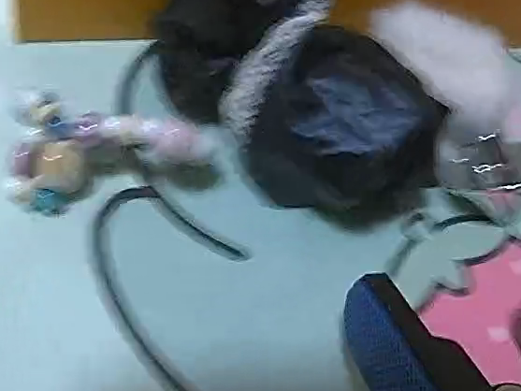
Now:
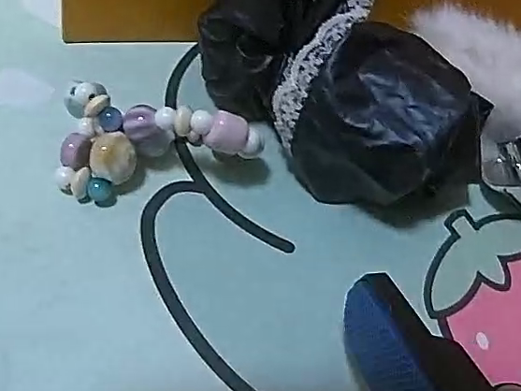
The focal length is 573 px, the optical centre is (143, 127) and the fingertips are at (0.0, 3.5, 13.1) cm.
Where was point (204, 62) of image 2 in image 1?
[159, 62]
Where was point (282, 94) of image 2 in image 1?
[233, 101]
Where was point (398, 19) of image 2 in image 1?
[358, 19]
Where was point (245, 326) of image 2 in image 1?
[196, 338]
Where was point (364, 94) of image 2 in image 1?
[314, 101]
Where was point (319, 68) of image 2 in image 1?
[274, 74]
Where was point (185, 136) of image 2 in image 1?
[134, 144]
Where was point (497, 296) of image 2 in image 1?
[454, 302]
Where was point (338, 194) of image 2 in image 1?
[292, 199]
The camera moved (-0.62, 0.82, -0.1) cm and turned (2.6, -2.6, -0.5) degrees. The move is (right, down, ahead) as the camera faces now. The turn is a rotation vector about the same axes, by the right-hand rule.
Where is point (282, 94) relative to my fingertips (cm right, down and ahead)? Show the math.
Same point in image 1: (233, 101)
Lens distortion: small
Corrected for the turn = (233, 101) rotated by (-2.6, 2.6, 0.5) degrees = (260, 128)
Disparity in y = 128 - 94 = 34 px
Pixels from centre = 128 - 127 = 1 px
Depth = (focal length * move down - pixels from centre * move ahead) / disparity = (573 * 0.82 - 1 * (-0.1)) / 34 = (469.86 - (-0.1)) / 34 = 469.96 / 34 = 13.8 cm
Right of the camera = (x - centre x) * depth / focal length = (282 - 143) * 13.8 / 573 = 3.3 cm
Down from the camera = (y - centre y) * depth / focal length = (94 - 127) * 13.8 / 573 = -0.8 cm
Offset = (right, down, depth) - fingertips = (3.3, -0.8, 13.8) - (0.0, 3.5, 13.1) = (3.3, -4.3, 0.7) cm
Would the fingertips close on that exact spot? no
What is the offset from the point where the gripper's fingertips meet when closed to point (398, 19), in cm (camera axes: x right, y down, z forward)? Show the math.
Same point in image 1: (358, 19)
Lens distortion: too large to triangulate
Depth by eye ≈ 18.6 cm
Right of the camera ≈ 9.0 cm
Down from the camera ≈ -3.8 cm
Offset = (right, down, depth) - fingertips = (9.0, -3.8, 18.6) - (0.0, 3.5, 13.1) = (9.0, -7.3, 5.5) cm
Would the fingertips close on that exact spot? no
